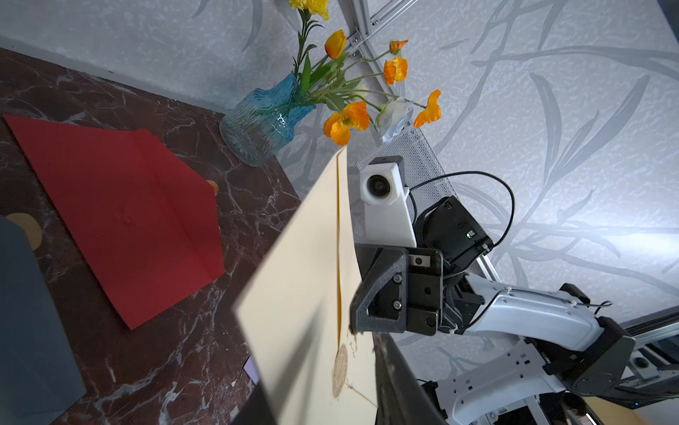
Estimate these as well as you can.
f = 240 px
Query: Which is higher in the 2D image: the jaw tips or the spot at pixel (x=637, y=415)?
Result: The jaw tips
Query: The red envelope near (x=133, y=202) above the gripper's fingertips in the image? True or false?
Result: True
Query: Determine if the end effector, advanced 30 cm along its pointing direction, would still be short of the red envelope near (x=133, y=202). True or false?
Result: False
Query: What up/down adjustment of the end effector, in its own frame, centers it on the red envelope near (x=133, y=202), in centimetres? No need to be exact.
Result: down by 3
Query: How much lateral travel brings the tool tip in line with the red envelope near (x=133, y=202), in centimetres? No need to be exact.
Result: left by 24
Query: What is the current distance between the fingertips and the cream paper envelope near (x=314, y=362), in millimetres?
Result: 14
